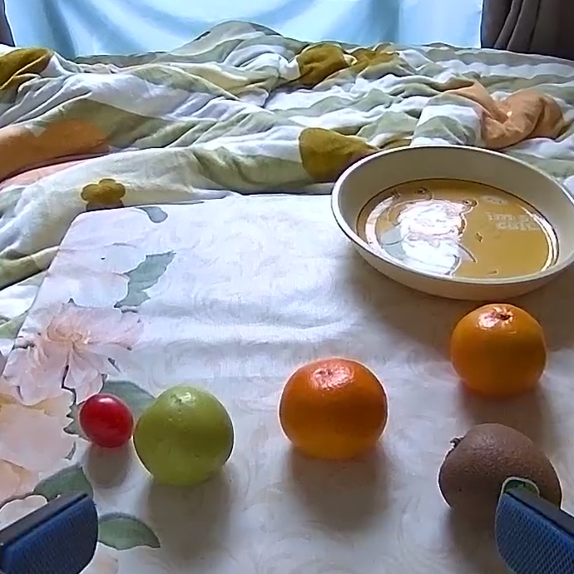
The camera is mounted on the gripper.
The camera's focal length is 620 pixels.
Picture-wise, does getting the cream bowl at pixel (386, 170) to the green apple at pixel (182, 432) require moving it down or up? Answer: Down
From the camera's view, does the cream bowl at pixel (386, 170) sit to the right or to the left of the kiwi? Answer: Left
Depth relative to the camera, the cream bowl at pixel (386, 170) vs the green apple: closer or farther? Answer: Farther
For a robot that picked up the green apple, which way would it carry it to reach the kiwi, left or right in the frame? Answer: Right
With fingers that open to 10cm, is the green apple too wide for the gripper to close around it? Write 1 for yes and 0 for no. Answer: 0
